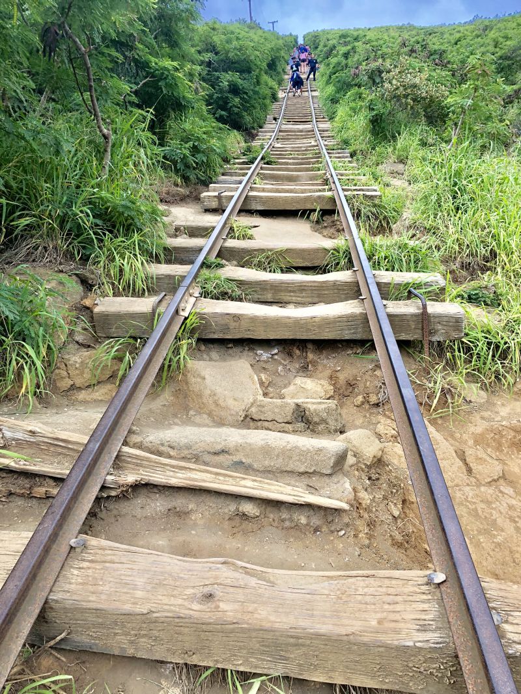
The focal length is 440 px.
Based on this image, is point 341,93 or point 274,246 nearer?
point 274,246

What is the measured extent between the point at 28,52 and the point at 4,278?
1581 millimetres

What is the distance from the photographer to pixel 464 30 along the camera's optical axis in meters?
22.8

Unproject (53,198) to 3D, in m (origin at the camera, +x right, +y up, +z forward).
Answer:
(-1.47, 1.06, 3.13)

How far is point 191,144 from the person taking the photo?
583cm

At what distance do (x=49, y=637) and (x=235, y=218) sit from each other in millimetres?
3812

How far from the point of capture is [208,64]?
975 cm

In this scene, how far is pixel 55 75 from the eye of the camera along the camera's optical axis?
11.7 feet

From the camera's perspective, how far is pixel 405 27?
30.2 metres

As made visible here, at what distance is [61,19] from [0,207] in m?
1.29

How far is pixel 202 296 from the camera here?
2.92 metres

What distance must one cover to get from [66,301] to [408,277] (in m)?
2.27

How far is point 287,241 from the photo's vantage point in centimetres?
393

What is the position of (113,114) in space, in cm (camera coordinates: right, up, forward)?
(-149, 237, 446)

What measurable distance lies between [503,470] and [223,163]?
5867 millimetres

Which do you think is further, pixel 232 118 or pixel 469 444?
pixel 232 118

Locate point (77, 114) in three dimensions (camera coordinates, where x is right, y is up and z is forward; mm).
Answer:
(-1715, 2188, 4129)

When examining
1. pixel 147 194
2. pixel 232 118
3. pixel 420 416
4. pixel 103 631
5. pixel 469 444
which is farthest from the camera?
pixel 232 118

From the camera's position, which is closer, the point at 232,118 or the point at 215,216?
the point at 215,216

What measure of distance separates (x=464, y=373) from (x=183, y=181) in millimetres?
4412

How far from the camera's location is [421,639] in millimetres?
1080

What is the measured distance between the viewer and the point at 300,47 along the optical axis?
21.7 metres

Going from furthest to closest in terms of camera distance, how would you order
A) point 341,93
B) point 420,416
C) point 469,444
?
point 341,93 → point 469,444 → point 420,416
